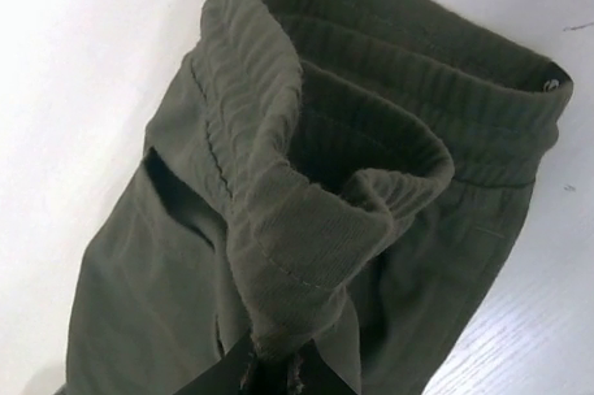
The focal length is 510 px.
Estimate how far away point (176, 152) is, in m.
0.24
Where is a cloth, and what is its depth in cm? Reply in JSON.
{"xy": [347, 142], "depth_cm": 21.2}
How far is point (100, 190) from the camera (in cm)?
28.8
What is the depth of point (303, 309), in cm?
11.8
